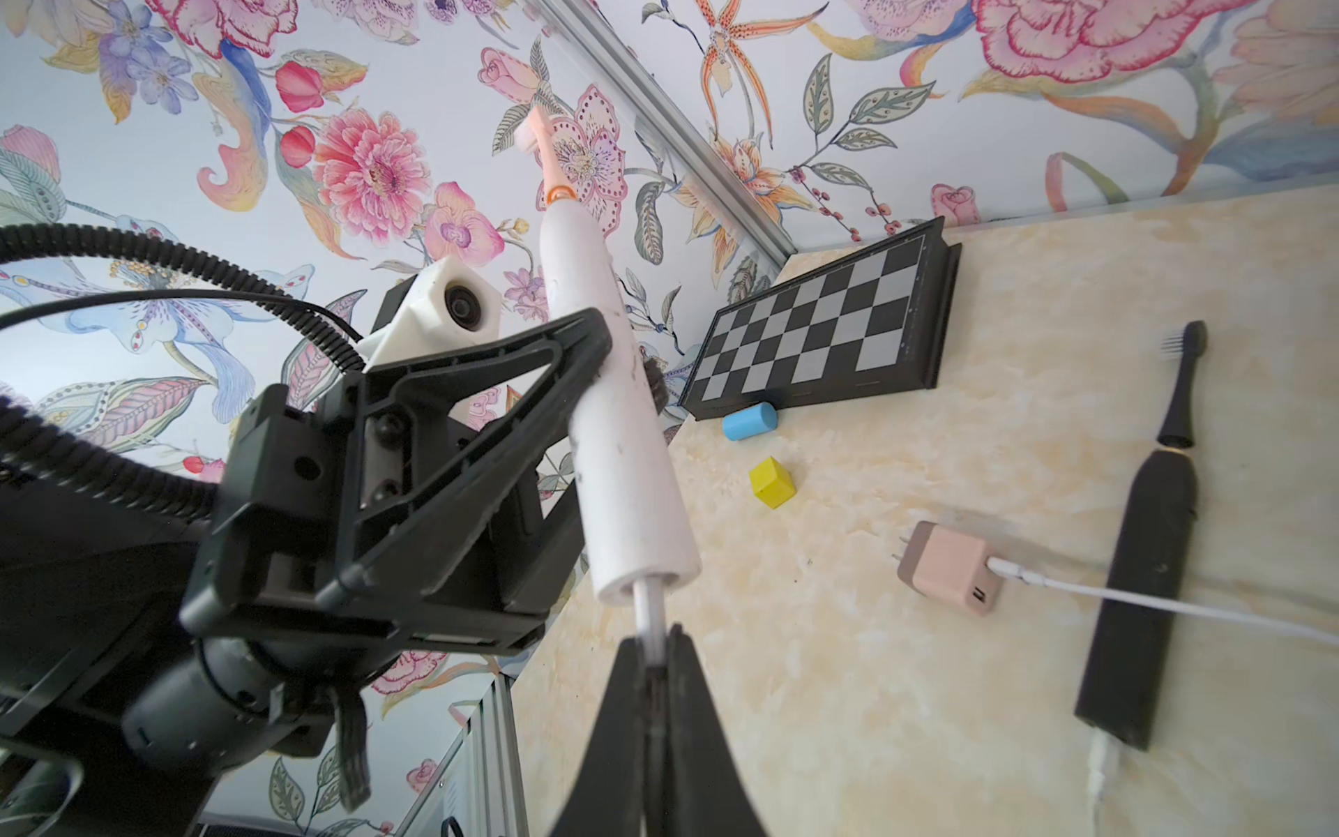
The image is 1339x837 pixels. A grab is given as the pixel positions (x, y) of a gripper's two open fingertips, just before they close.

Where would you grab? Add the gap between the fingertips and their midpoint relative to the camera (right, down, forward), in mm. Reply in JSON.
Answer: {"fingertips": [[748, 500], [812, 470]], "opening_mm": 76, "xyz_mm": [121, 76, 454]}

